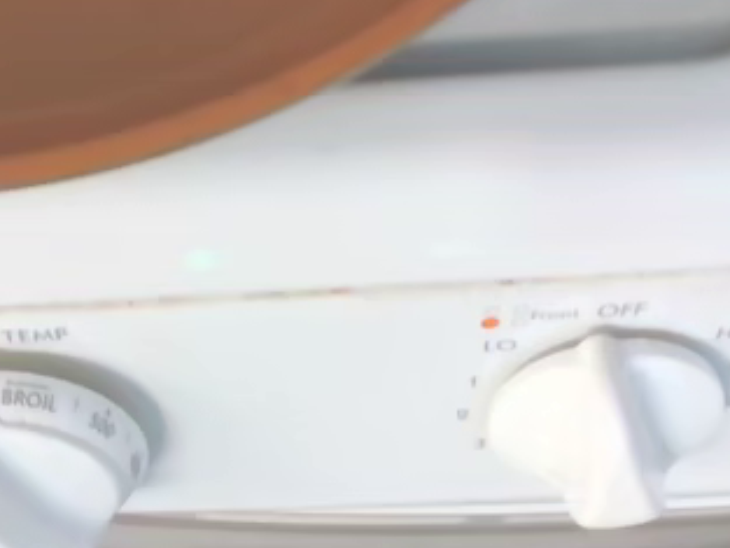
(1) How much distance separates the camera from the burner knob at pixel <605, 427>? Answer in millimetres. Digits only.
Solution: 287
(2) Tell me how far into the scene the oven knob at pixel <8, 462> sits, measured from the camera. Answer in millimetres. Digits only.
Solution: 285
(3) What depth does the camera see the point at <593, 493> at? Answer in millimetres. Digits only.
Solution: 300
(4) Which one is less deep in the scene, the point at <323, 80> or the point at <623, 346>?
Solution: point at <323, 80>
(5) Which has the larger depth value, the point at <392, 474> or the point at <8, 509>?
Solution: point at <392, 474>
